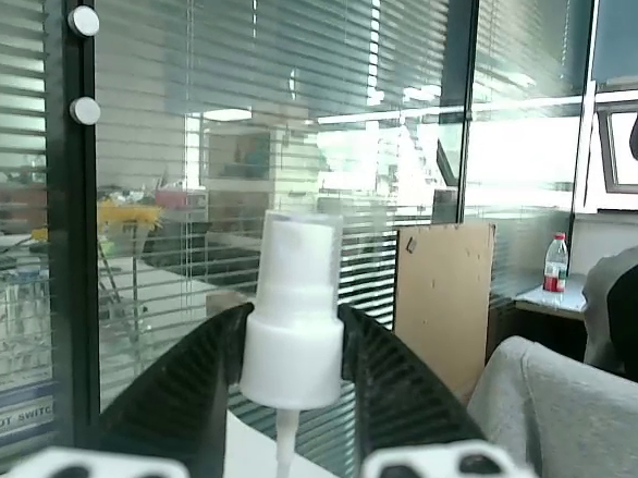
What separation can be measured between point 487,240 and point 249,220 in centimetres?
65.8

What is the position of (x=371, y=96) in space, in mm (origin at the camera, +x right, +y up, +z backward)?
(97, 262, -903)

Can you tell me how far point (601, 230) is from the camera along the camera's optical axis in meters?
1.58

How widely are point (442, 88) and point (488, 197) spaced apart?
0.31 meters

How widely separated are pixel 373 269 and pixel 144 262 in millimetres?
456

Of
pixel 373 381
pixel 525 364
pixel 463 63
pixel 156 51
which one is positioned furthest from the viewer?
pixel 463 63

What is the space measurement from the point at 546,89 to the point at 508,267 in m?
0.51

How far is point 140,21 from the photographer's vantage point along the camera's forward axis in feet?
1.98

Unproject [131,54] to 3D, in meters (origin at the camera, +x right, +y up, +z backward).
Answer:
(-0.229, 0.225, -0.601)

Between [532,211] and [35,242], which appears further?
[532,211]

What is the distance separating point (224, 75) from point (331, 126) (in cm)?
21.9

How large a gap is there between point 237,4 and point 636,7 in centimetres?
142.8

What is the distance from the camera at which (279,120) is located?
2.525 feet

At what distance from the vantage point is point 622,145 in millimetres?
1577

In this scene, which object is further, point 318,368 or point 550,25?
point 550,25

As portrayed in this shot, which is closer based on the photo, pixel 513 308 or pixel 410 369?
pixel 410 369

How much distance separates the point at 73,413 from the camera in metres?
0.63

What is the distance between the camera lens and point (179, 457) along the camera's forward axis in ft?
0.26

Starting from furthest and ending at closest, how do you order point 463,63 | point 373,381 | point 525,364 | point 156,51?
point 463,63 > point 156,51 > point 525,364 > point 373,381

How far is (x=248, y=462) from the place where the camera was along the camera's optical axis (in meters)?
0.58

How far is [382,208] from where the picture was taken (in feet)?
3.14

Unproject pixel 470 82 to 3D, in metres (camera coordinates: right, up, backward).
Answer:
(0.342, 0.353, -1.110)

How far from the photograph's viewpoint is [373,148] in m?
0.92
